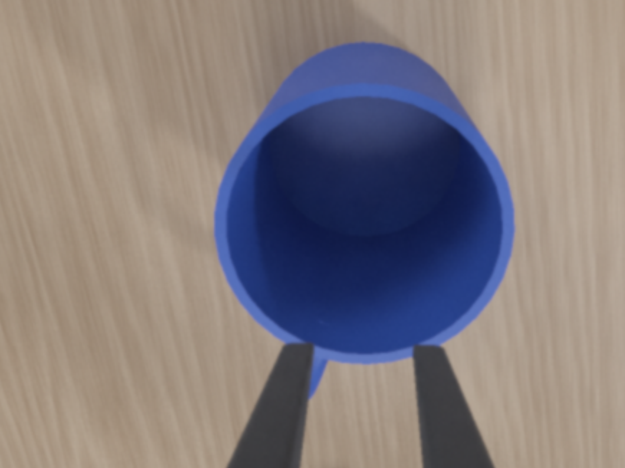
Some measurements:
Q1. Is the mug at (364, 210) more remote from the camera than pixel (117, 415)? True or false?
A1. False

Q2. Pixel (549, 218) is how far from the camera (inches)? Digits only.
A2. 10.5

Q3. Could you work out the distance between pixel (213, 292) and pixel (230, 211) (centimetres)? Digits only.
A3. 10.9

